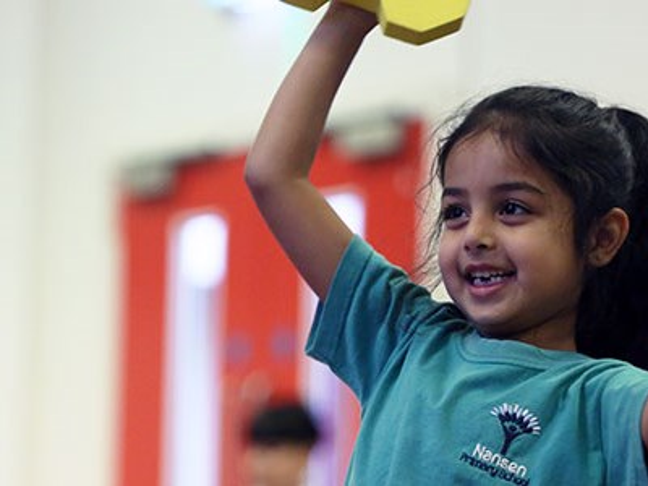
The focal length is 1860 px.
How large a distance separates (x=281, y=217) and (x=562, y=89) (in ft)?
1.12

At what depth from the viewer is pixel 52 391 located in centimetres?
718

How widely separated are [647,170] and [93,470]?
205 inches

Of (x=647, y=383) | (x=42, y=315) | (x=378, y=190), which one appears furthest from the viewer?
(x=42, y=315)

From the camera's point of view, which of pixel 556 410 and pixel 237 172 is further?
pixel 237 172

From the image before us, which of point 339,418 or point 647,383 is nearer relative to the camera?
point 647,383

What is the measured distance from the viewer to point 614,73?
14.9 ft

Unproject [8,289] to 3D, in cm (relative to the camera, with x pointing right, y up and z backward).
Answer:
(-123, -18, -723)

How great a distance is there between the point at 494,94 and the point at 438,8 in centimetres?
13

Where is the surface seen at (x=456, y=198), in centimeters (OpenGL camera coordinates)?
(14, 5, -197)

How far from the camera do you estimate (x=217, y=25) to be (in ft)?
21.6

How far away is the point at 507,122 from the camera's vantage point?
77.4 inches

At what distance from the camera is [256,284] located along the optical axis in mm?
6519

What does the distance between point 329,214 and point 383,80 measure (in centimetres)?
394

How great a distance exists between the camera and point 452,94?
18.3 ft

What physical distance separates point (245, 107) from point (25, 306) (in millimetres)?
1372

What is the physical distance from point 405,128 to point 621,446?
4173 millimetres

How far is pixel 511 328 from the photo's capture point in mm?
1929

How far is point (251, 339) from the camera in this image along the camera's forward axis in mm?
6519

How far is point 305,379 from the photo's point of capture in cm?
629

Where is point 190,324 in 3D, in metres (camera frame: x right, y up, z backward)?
(-0.49, -0.30, -6.78)

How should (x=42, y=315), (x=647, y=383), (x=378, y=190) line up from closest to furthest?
1. (x=647, y=383)
2. (x=378, y=190)
3. (x=42, y=315)
